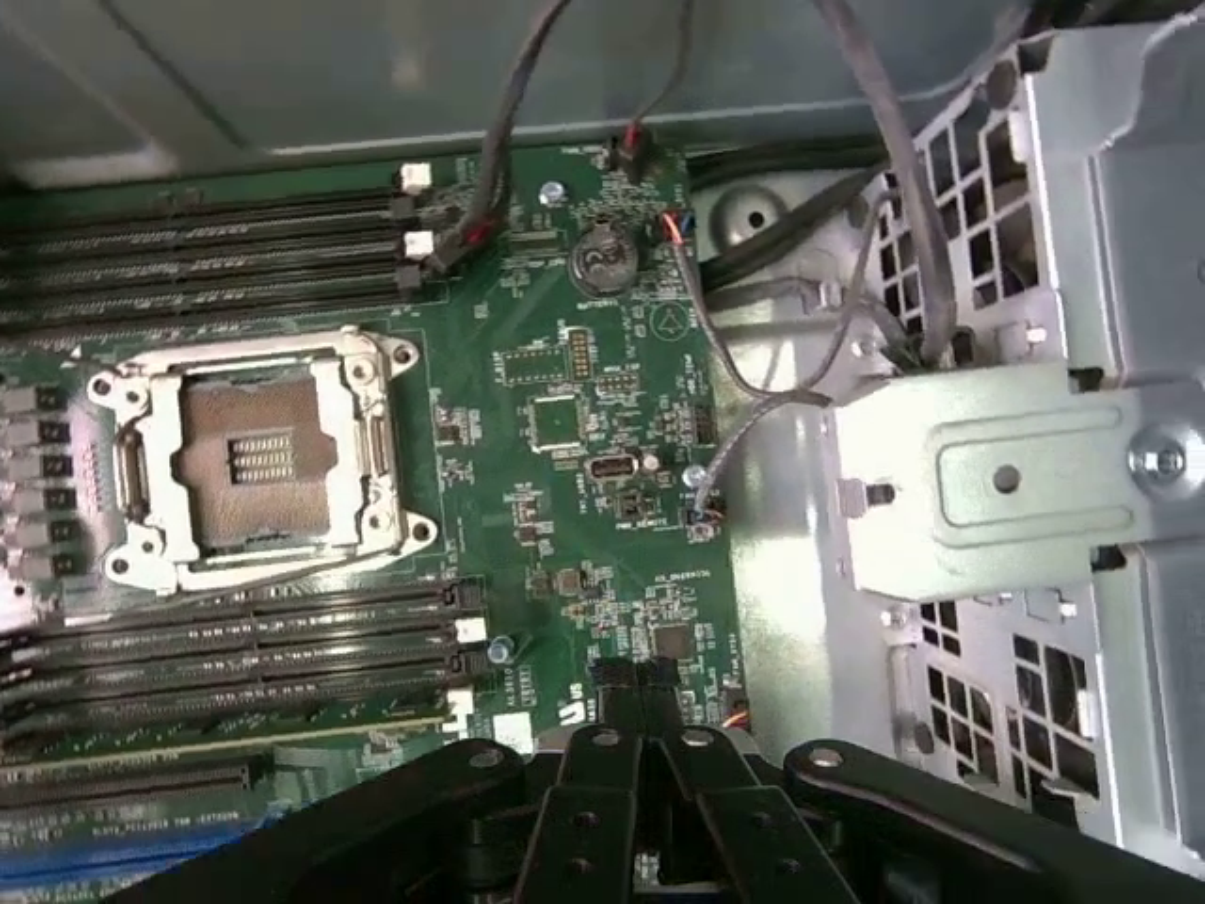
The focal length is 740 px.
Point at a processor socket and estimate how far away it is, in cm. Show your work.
Pixel: (257, 471)
Opposite edges: (118, 477), (393, 445)
Apparent span = √((393 - 118)² + (477 - 445)²) = 277 px
Actual span ≈ 8.4 cm
Depth = focal length × actual span / apparent span = 740 × 8.4 / 277 = 22.4 cm
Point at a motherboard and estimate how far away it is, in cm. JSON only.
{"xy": [341, 503], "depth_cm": 22.8}
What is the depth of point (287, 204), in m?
0.230
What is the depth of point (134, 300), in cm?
23.1
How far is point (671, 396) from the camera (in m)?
0.238
